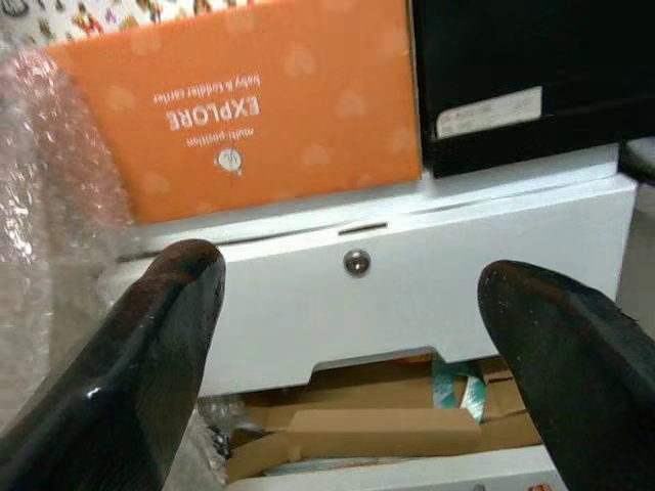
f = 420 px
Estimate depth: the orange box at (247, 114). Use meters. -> 0.267 m
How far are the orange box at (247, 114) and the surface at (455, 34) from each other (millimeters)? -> 136 mm
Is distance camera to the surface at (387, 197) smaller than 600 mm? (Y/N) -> Y
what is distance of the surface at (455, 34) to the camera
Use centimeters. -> 24.3 cm
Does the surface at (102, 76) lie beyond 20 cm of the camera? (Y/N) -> Y
